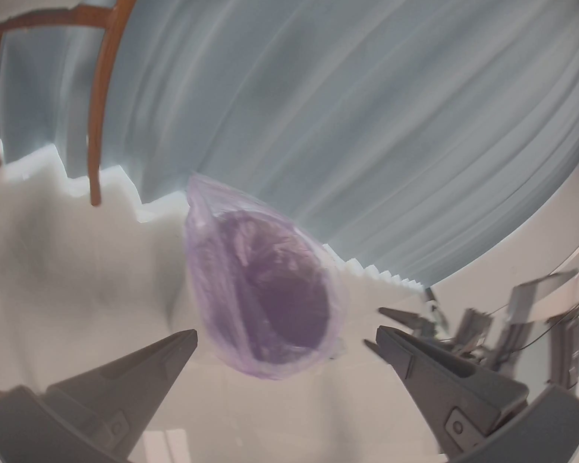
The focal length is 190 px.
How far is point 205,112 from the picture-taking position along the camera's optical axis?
0.346 metres

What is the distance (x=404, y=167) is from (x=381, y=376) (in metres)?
0.789

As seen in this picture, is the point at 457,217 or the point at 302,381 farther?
the point at 457,217

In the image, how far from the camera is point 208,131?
0.401 m

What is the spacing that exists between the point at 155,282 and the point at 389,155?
0.718 metres

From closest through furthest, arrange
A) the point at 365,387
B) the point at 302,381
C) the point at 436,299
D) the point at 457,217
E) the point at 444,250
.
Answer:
the point at 302,381 → the point at 365,387 → the point at 457,217 → the point at 444,250 → the point at 436,299

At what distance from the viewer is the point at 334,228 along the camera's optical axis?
2.309 ft

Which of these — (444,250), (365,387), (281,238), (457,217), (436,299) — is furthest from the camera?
(436,299)

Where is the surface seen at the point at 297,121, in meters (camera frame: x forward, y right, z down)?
(0.380, 0.019, -0.234)

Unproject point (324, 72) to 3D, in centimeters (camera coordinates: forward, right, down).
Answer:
(28.1, 6.3, -27.9)

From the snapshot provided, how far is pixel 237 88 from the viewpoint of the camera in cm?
35.1

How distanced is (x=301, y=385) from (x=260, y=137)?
24.17 inches

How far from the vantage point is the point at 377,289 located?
1.036 metres

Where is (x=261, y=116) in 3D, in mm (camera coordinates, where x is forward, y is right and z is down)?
(352, -54, -232)

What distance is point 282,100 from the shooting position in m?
0.322

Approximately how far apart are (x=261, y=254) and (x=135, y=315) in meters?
0.286

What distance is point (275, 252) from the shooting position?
33.6 centimetres

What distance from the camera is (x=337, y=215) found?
684 millimetres

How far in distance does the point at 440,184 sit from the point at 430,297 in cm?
187.8

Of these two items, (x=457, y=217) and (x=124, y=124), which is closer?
(x=124, y=124)

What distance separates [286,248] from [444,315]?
2419mm

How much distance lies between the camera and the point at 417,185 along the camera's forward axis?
1.985 ft

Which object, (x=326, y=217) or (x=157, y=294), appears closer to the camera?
(x=157, y=294)
